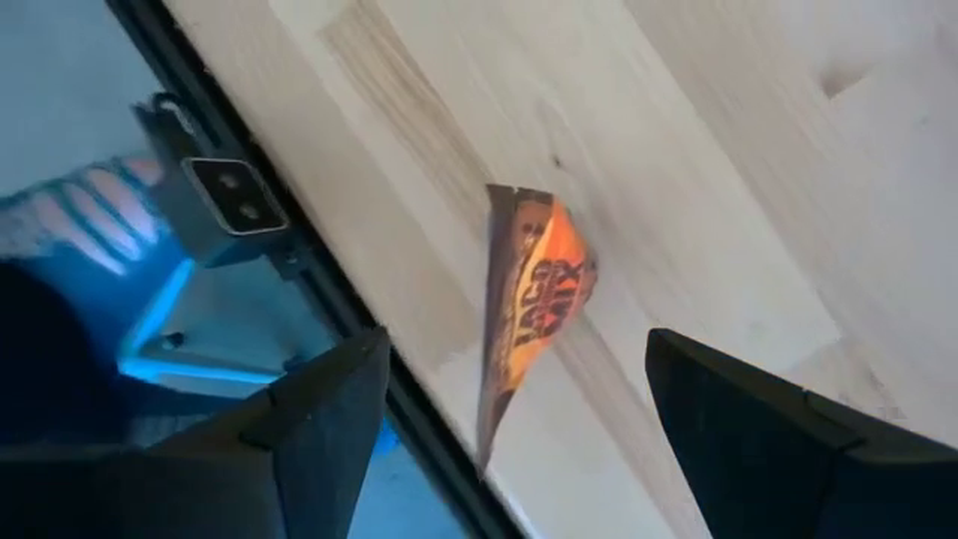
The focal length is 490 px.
Distance the end effector must still advance to draw level with the brown-and-orange snack packet at (532, 306)? Use mm.
Answer:
59mm
Exercise: find the lateral displacement from the fingertips to the brown-and-orange snack packet at (532, 306). Use mm.
Answer:
9mm to the right
